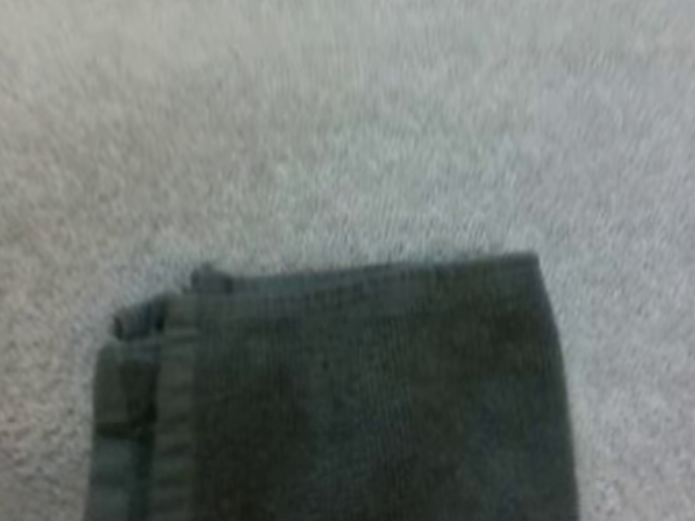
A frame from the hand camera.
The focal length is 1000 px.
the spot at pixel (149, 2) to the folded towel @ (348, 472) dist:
0.165 m
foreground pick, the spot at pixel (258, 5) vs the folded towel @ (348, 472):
the folded towel @ (348, 472)
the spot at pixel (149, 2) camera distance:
0.335 m
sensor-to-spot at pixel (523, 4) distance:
0.332 m
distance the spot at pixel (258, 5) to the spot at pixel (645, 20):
0.127 m
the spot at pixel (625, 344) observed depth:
0.313 m
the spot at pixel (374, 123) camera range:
0.320 m
